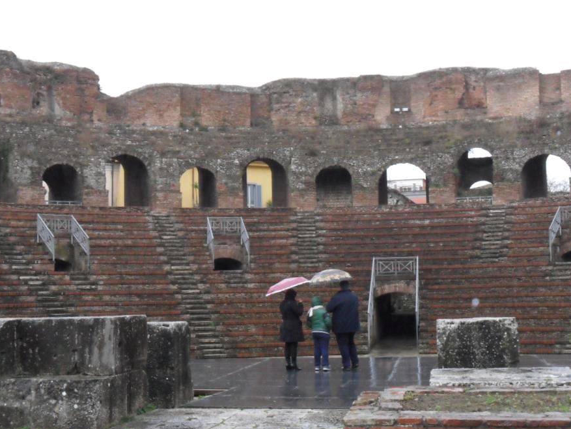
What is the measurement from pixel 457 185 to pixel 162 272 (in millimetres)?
11352

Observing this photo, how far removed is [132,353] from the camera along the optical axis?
815 cm

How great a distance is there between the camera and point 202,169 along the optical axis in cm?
2617

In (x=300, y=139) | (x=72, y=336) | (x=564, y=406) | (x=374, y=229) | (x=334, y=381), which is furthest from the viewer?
(x=300, y=139)

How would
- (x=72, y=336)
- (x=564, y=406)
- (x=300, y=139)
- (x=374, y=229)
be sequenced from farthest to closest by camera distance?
(x=300, y=139), (x=374, y=229), (x=72, y=336), (x=564, y=406)

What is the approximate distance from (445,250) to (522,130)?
22.0ft

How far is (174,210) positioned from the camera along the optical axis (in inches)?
938

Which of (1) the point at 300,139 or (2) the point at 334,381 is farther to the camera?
(1) the point at 300,139

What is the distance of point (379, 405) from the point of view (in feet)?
21.0

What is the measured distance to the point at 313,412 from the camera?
8.36 m

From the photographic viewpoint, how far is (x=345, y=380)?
1146cm

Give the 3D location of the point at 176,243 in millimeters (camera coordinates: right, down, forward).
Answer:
(-3042, 811, 21537)

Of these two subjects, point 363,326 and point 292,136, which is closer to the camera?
point 363,326

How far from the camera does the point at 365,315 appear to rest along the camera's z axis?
1778cm

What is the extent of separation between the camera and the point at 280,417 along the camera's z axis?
8085mm

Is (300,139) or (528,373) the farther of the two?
(300,139)

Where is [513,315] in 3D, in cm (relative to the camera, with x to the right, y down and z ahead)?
(501, 222, 1691)

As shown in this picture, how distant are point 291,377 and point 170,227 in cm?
1115

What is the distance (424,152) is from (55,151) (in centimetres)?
1194

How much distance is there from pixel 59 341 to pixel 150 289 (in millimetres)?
11022

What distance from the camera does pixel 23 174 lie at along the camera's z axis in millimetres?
23687

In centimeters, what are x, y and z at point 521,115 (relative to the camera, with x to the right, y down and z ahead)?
(773, -325, 2522)

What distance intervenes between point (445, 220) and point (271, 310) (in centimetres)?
701
